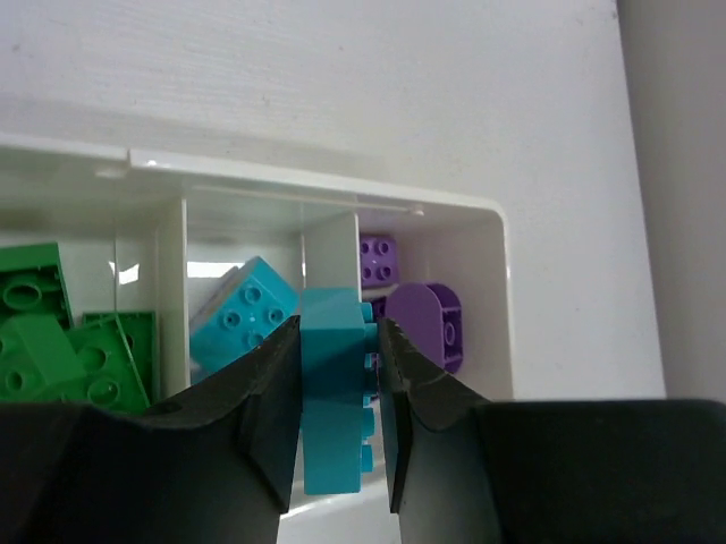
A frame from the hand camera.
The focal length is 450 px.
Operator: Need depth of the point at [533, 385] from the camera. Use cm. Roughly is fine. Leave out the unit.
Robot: 41
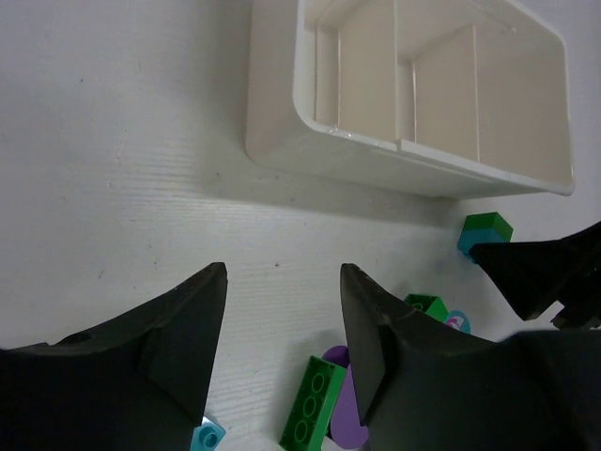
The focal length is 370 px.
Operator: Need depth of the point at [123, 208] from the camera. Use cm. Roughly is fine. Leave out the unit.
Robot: 21
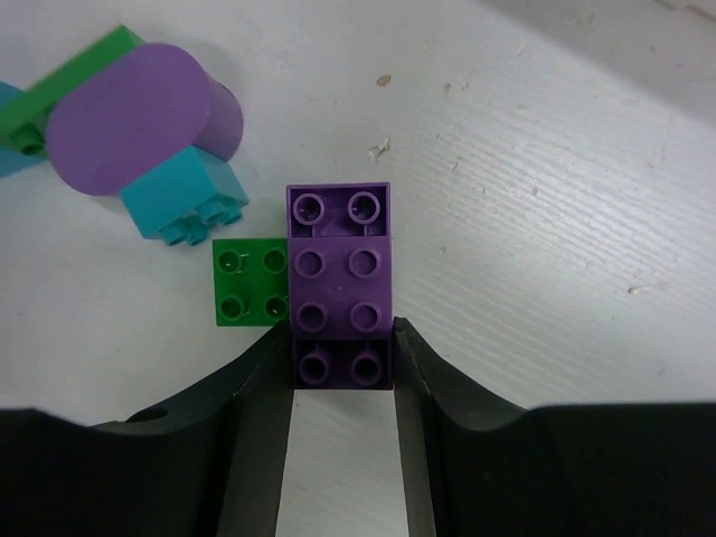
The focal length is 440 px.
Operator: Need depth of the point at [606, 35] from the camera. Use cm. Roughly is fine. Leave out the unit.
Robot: 16
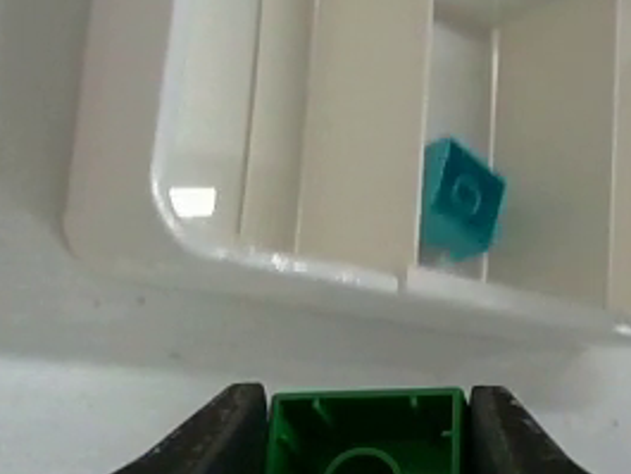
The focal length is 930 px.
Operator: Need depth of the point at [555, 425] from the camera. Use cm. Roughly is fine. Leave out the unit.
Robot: 38
